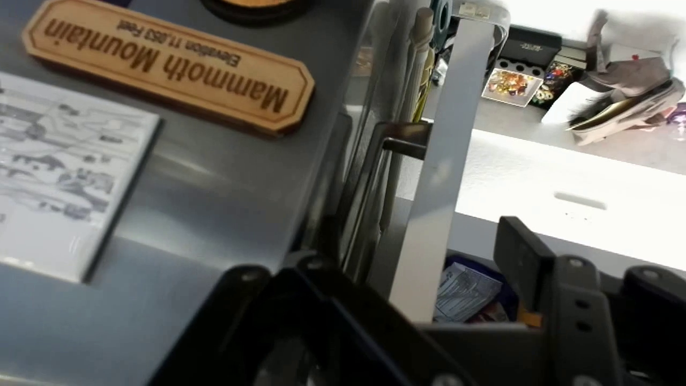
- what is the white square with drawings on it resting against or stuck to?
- it's on the grey metallic surface, next to the wooden piece with lettering.
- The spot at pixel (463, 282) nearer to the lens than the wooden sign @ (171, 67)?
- no
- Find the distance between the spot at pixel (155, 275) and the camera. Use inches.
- 5.2 inches
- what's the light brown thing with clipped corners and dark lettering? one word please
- sign
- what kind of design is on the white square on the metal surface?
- black line drawings
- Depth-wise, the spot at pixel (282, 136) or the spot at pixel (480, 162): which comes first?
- the spot at pixel (282, 136)
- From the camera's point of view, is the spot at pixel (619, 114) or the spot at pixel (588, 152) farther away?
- the spot at pixel (588, 152)
